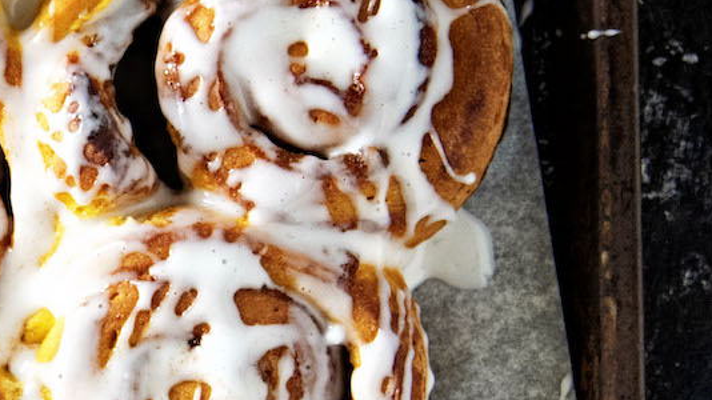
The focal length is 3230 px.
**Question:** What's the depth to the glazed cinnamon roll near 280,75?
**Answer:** 564 mm.

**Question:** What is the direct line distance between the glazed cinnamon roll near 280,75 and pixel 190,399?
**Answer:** 59 mm.

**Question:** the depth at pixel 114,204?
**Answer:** 566 mm.

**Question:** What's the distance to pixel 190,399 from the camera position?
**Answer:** 563 mm.

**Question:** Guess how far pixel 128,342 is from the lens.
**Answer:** 561 mm.

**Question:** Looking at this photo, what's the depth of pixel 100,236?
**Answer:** 568 mm.

